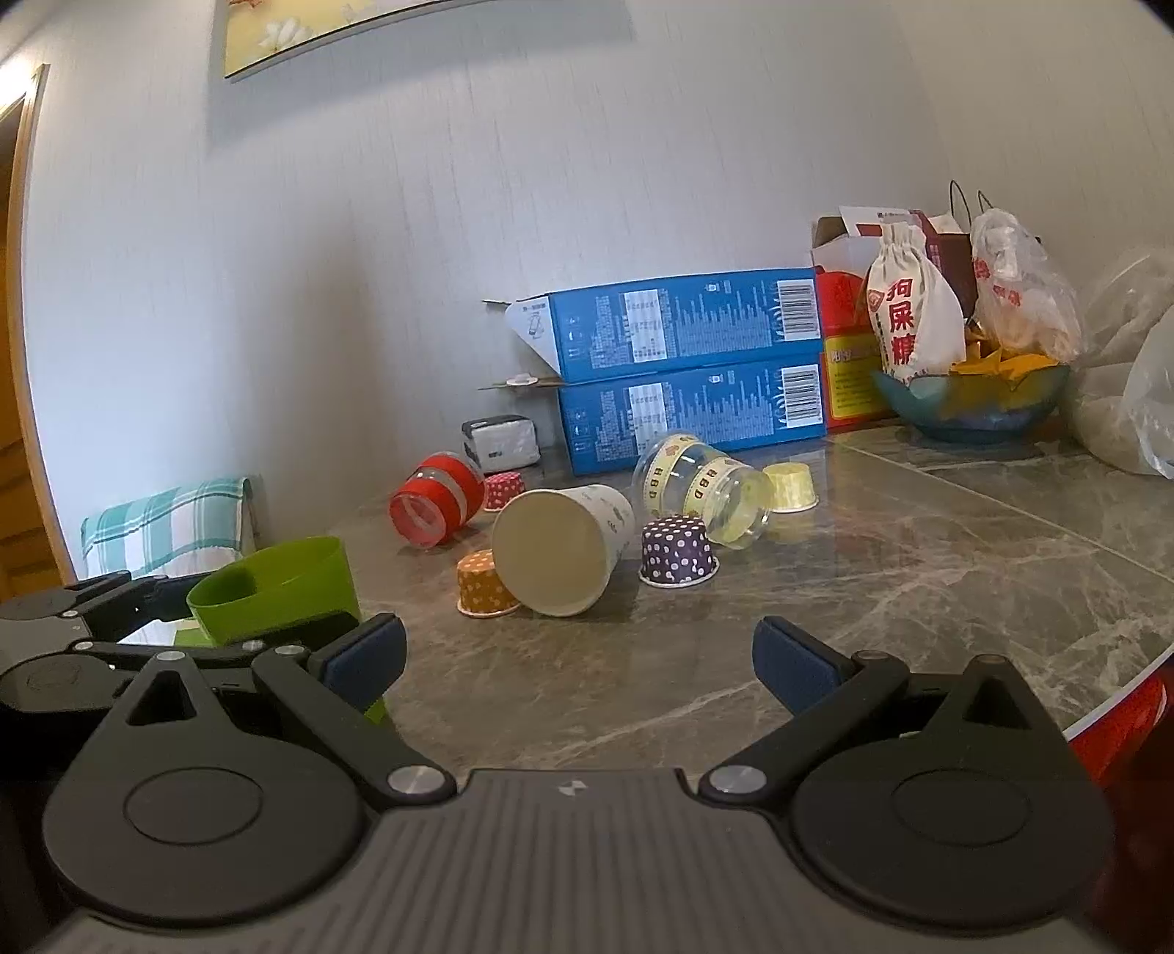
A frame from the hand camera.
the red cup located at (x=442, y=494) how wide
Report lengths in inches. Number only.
2.4
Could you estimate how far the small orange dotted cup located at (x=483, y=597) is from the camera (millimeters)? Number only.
313
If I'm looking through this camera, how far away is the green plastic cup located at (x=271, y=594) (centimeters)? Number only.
17.3
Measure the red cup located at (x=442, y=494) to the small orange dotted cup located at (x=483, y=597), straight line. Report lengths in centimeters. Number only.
16.1
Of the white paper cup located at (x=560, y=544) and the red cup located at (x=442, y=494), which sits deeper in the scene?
red cup
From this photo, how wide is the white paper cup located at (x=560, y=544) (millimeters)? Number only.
73
